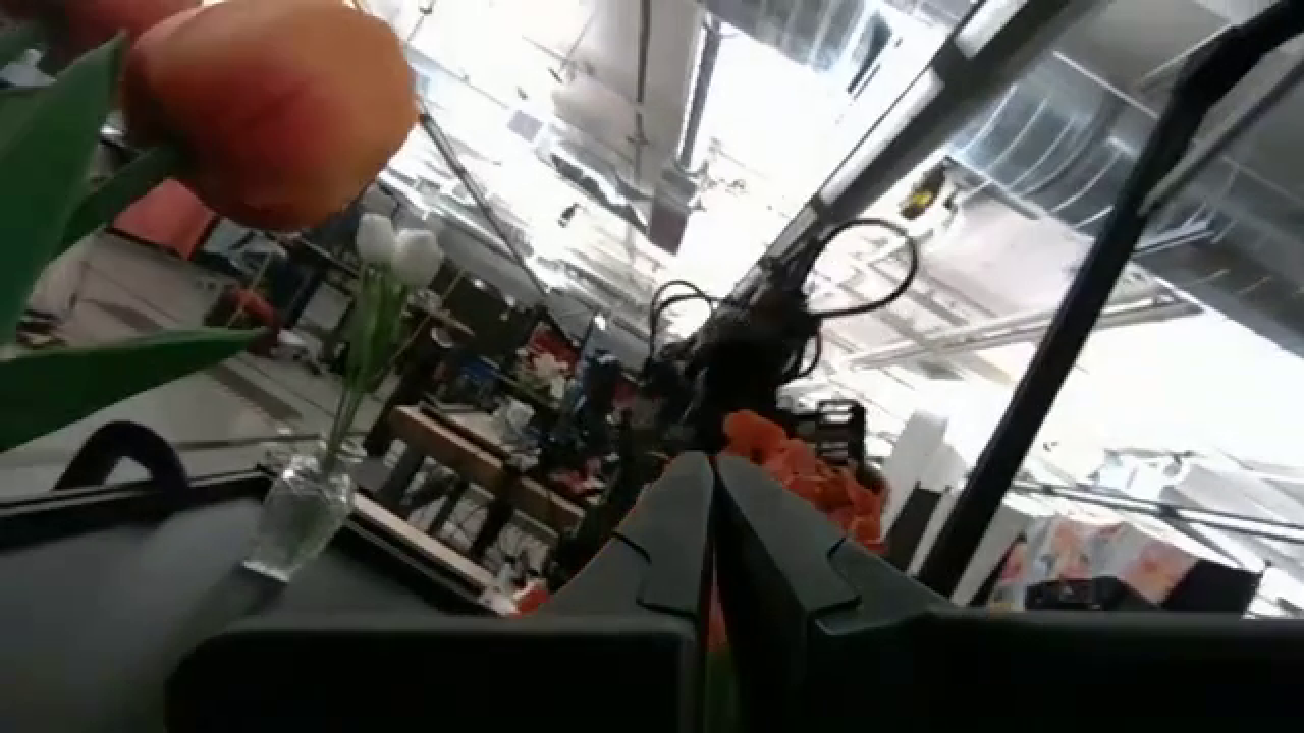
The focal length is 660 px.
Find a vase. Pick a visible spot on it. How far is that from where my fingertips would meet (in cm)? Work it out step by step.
Where the fingertips would meet: pixel (717, 487), depth ~ 11.0 cm
Vase: pixel (310, 497), depth ~ 58.1 cm
Ahead = object depth - fingertip depth = 58.1 - 11.0 = 47.1 cm
Right of the fingertips ~ -31.6 cm
Down from the fingertips ~ 9.2 cm
Straight-line distance = sqrt(ahead**2 + right**2 + down**2) = sqrt(47.1**2 + (-31.6)**2 + 9.2**2) = 57.5 cm
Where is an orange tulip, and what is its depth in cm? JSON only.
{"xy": [265, 82], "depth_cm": 10.6}
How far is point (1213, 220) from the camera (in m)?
2.316
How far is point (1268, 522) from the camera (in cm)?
377.3
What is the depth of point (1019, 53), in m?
1.571
